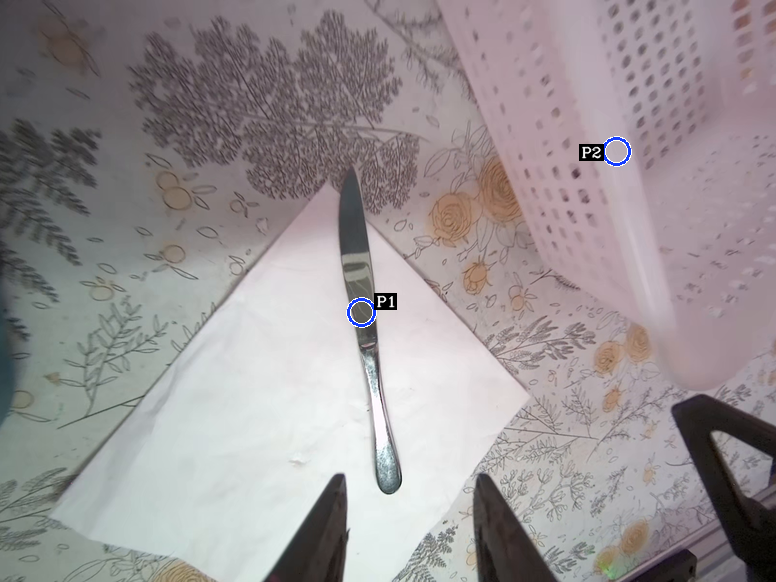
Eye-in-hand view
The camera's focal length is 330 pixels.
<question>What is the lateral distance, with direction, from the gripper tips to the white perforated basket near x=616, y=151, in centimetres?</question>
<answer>right by 6.2</answer>
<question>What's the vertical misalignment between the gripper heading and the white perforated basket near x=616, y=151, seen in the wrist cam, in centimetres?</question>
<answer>up by 8.2</answer>
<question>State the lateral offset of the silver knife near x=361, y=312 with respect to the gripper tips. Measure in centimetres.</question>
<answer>left by 2.8</answer>
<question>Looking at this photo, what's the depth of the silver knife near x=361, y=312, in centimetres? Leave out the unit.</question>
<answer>18.7</answer>
